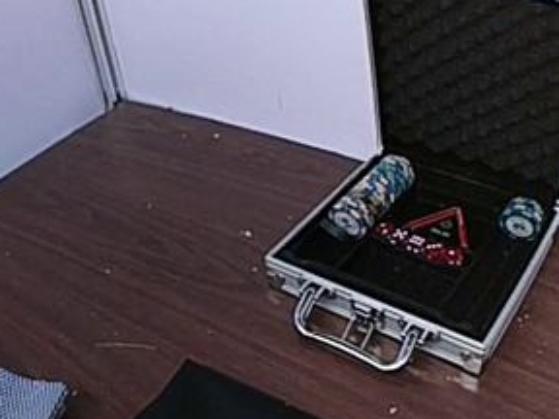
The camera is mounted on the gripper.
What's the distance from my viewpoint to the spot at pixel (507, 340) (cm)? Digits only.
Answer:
51.0
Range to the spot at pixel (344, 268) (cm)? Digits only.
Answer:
57.7
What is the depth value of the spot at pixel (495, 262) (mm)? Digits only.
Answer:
559
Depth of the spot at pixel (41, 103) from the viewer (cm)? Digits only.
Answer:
89.8
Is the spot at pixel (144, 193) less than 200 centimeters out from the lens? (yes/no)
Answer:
Yes
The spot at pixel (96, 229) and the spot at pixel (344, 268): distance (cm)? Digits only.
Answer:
27.4
